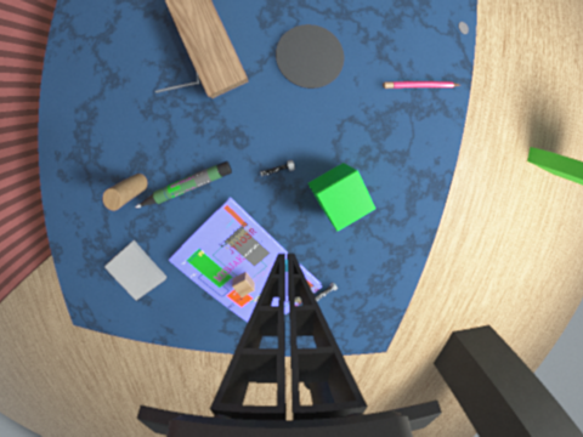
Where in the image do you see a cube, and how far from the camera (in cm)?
(243,284), 37.9 cm

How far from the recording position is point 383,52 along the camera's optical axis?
316 millimetres

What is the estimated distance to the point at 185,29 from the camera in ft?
0.818

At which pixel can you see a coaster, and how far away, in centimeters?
(310, 56), 30.7 centimeters

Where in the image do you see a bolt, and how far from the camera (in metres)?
[276, 169], 0.349 metres

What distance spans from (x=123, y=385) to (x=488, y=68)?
9.930ft

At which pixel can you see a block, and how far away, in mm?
[341,196], 323 mm

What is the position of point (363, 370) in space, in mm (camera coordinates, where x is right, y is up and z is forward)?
(489, -1037, 1613)

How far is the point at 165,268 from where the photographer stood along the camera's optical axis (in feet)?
1.288

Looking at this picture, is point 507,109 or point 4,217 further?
point 507,109

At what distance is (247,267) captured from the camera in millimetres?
397

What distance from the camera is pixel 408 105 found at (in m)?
0.346

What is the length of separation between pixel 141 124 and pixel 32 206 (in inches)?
22.16

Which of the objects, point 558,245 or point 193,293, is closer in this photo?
point 193,293

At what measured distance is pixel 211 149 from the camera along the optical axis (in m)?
0.340

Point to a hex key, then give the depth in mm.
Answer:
(179, 86), 301 mm

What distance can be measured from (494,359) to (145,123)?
84.28 inches

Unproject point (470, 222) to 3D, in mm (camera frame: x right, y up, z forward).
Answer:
(993, -24, 1290)

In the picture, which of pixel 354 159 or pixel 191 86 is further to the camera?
pixel 354 159

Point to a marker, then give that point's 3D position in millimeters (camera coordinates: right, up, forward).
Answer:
(188, 183), at (-133, 45, 334)

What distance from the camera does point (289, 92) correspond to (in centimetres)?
32.5

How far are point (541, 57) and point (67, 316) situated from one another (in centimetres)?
335.4

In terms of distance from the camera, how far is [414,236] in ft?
1.394
